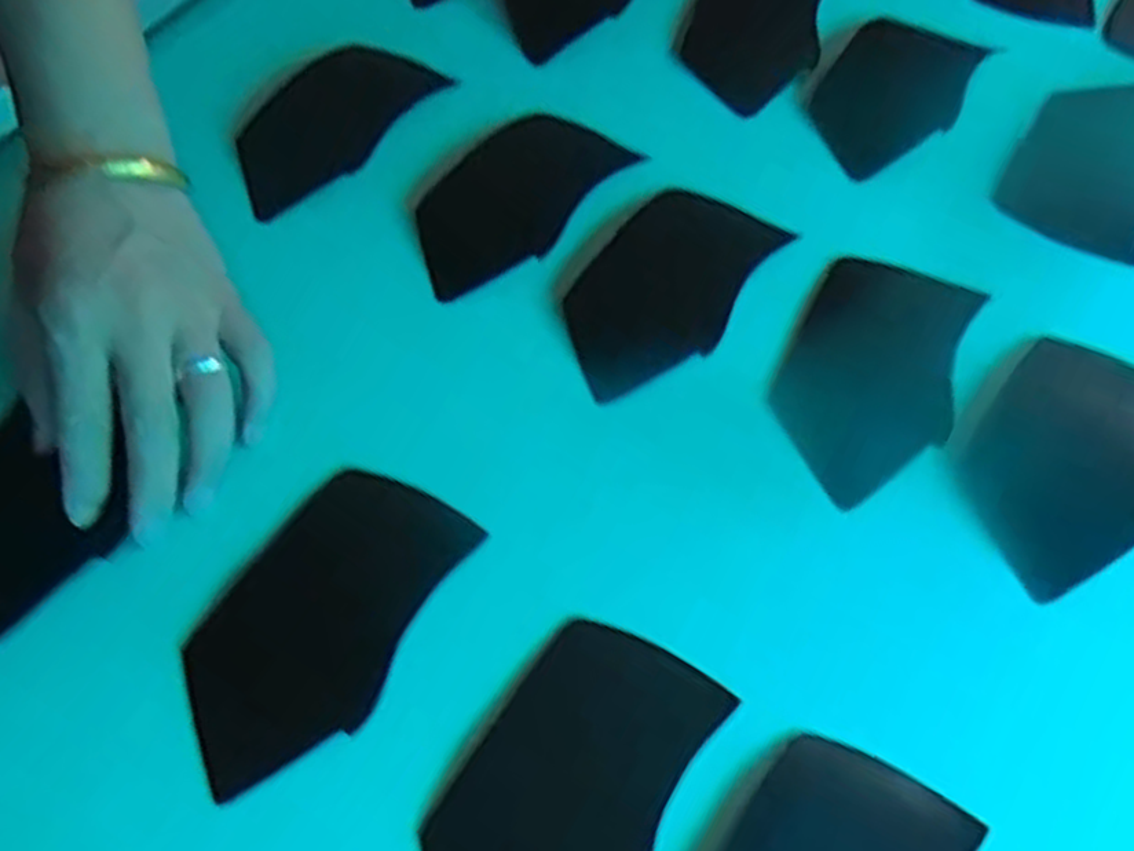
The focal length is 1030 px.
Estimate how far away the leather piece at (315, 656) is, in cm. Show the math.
Edge pixels: (459, 512), (214, 800)
True span ≈ 14.6 cm
Span in the image = sqrt((459 - 214)^2 + (800 - 512)^2) = 378 px
Depth = focal length * true span / span in the image = 1030 * 14.6 / 378 = 39.8 cm
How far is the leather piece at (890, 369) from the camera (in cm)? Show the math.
Edge pixels: (911, 271), (836, 507)
True span ≈ 11.2 cm
Span in the image = sqrt((911 - 836)^2 + (507 - 271)^2) = 248 px
Depth = focal length * true span / span in the image = 1030 * 11.2 / 248 = 46.5 cm
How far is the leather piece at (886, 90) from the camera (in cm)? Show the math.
Edge pixels: (954, 38), (848, 177)
True span ≈ 9.4 cm
Span in the image = sqrt((954 - 848)^2 + (177 - 38)^2) = 175 px
Depth = focal length * true span / span in the image = 1030 * 9.4 / 175 = 55.3 cm
